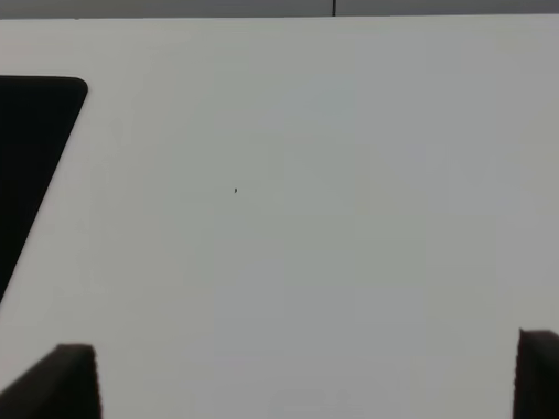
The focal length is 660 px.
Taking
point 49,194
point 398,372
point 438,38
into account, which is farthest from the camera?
point 438,38

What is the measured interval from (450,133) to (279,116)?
0.14 meters

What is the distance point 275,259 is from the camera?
1.474 ft

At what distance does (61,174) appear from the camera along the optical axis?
1.677ft

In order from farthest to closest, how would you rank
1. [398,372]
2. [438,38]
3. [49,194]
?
[438,38], [49,194], [398,372]

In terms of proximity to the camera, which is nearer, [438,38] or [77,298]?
[77,298]

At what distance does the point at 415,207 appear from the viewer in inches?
18.72

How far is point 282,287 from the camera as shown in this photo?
43.4cm

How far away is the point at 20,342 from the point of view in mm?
415

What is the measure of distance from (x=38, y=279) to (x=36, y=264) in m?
0.01

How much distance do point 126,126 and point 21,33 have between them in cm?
18.3

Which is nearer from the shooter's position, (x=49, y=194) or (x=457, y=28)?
(x=49, y=194)

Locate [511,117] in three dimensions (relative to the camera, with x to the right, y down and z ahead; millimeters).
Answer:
(186, -74, 535)

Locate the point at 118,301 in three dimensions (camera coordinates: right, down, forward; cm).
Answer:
(-10.4, 6.0, 43.2)

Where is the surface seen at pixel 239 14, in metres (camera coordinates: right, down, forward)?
(-0.043, -0.210, 0.716)

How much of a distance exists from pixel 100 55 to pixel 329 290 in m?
0.33

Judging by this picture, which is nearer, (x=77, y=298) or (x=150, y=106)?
(x=77, y=298)

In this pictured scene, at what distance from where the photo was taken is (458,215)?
469 millimetres

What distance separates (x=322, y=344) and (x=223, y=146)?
0.632 ft

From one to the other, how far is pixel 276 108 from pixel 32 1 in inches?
12.88

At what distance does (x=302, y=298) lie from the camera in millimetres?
428

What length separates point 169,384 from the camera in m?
0.39

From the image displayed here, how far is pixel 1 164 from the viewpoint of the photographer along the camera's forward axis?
0.52 meters
